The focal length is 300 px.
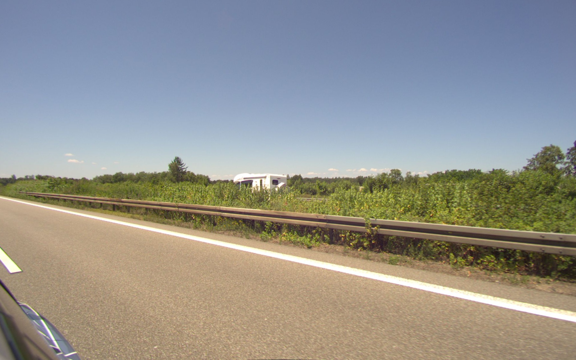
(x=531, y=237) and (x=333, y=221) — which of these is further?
(x=333, y=221)

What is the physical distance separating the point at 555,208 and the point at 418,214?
239 centimetres

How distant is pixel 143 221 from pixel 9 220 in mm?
6375

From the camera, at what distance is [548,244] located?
4.36 meters

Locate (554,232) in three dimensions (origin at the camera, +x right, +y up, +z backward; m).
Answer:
(3.90, -0.74, -4.32)

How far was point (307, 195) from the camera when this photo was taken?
2478 centimetres

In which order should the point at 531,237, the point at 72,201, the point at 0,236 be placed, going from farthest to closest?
the point at 72,201 → the point at 0,236 → the point at 531,237

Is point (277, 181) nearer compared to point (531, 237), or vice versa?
point (531, 237)

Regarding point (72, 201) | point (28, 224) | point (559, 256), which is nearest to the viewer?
point (559, 256)

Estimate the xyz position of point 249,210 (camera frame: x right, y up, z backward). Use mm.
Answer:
(-974, -871, -8553)

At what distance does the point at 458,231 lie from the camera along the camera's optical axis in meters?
5.21

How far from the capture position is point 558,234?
4300 millimetres

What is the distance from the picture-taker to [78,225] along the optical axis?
10852 millimetres

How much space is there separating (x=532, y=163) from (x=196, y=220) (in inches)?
3216

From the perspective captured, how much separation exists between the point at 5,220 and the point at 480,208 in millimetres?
16958

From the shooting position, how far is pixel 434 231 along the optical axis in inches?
213

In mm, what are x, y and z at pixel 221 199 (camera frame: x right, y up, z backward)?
(-2361, -744, -11425)

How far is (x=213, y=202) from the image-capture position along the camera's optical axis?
11.6 metres

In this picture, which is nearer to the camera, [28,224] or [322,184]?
[28,224]

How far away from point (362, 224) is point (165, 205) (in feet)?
27.5

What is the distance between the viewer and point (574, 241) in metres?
4.19

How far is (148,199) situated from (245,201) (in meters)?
4.98

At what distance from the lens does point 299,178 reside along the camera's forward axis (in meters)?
25.4
